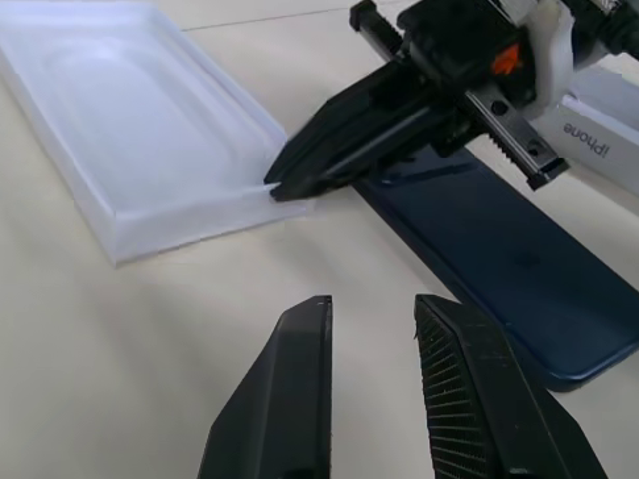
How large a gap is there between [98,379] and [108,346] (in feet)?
0.038

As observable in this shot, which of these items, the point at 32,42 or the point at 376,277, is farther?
the point at 32,42

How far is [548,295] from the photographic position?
0.682 feet

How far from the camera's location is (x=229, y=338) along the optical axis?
17.0 centimetres

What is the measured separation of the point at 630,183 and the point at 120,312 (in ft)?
0.919

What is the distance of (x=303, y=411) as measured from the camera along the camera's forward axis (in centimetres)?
6.3

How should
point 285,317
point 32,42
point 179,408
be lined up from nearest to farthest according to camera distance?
point 285,317
point 179,408
point 32,42

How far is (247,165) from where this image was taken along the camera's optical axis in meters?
0.239

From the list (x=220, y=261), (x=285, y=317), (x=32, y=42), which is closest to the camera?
(x=285, y=317)

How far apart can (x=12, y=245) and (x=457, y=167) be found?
0.198 meters

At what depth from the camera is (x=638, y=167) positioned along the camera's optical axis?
0.954 ft

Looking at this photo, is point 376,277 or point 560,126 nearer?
point 376,277

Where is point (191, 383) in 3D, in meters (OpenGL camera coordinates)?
(-0.038, -0.044, -0.155)

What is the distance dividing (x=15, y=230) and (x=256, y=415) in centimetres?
16.3

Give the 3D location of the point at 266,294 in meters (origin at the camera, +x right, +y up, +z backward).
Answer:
(-0.019, -0.020, -0.187)

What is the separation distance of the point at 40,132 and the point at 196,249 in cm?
9.4

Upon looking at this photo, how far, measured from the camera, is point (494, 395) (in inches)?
2.52

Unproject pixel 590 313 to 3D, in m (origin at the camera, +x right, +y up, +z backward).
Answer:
(0.110, -0.030, -0.205)

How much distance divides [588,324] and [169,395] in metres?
0.159

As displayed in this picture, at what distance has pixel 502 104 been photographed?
19.5 centimetres

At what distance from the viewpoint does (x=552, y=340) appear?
192mm

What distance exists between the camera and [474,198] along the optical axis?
247 mm

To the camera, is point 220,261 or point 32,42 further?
point 32,42
